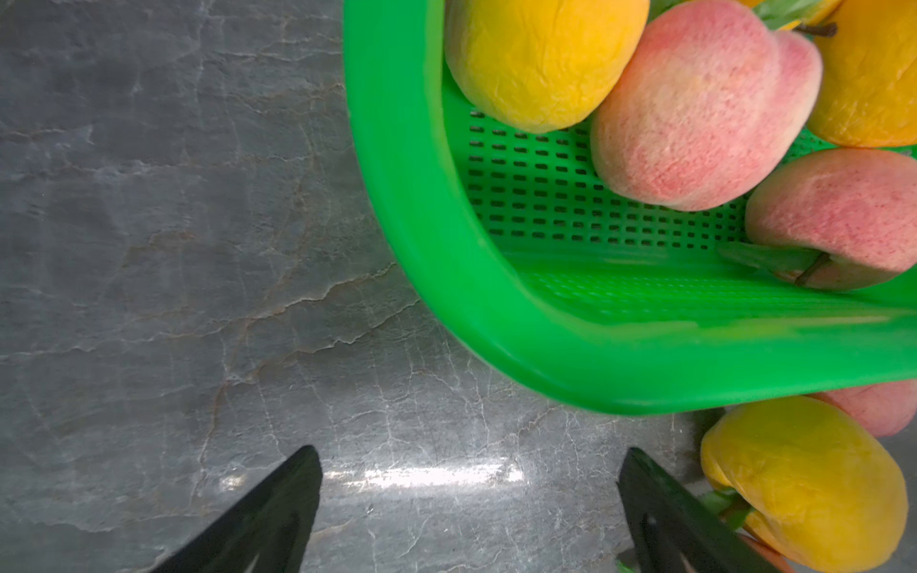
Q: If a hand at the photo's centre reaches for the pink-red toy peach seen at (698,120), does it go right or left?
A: right
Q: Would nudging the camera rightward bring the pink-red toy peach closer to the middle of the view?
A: yes
